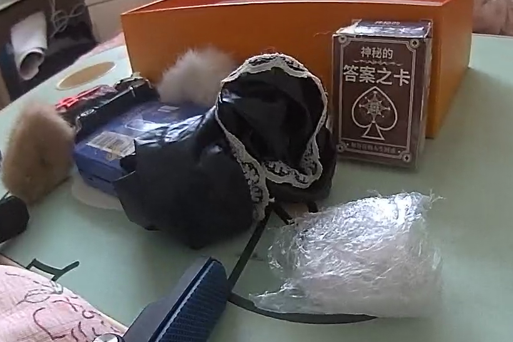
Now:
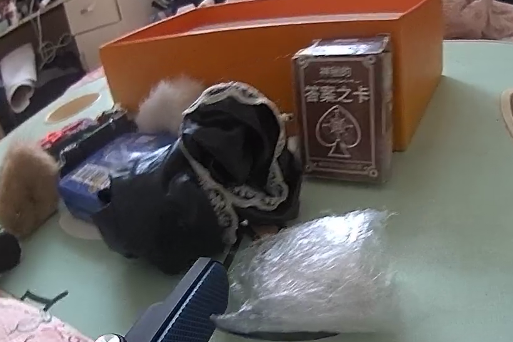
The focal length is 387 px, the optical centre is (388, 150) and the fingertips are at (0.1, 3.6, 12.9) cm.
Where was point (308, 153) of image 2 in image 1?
[340, 133]
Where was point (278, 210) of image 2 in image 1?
[310, 189]
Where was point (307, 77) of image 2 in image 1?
[347, 56]
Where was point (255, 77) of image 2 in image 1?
[293, 52]
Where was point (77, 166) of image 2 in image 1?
[93, 133]
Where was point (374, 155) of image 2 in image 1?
[409, 140]
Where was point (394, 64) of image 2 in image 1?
[434, 51]
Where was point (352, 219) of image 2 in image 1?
[399, 201]
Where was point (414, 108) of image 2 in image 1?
[445, 96]
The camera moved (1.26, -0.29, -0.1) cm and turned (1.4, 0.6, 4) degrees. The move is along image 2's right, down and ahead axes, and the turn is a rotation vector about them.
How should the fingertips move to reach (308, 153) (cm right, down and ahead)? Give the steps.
Match in image 1: (340, 133)
Lens distortion: too large to triangulate
Estimated depth ≈ 17.2 cm
Right of the camera = (x − centre x) × depth ÷ focal length = (308 − 388) × 17.2 ÷ 387 = -3.6 cm
Down from the camera = (y − centre y) × depth ÷ focal length = (153 − 150) × 17.2 ÷ 387 = 0.1 cm
Offset = (right, down, depth) − fingertips = (-3.6, 0.1, 17.2) − (0.1, 3.6, 12.9) = (-3.7, -3.5, 4.3) cm
Is that point where the fingertips would close? no
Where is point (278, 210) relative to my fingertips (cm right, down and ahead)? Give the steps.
Match in image 1: (310, 189)
Lens distortion: too large to triangulate
Estimated depth ≈ 14.4 cm
Right of the camera ≈ -4.3 cm
Down from the camera ≈ 2.3 cm
Offset = (right, down, depth) − fingertips = (-4.3, 2.3, 14.4) − (0.1, 3.6, 12.9) = (-4.4, -1.3, 1.5) cm
Is that point where the fingertips would close? no
